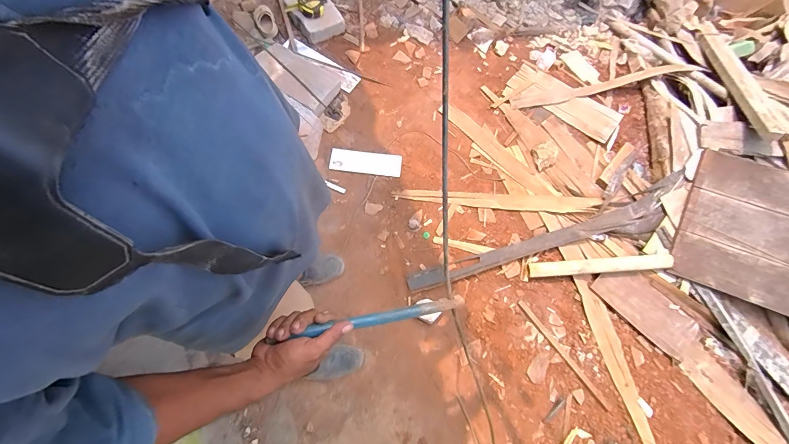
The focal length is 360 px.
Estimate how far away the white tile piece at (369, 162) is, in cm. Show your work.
Endpoints: (329, 158), (401, 166)
Real size ≈ 29.8 cm
Apparent size = √((401 - 329)² + (166 - 158)²) = 72 px
Distance from the camera = focal length × real size / apparent size = 360 × 29.8 / 72 = 149.0 cm
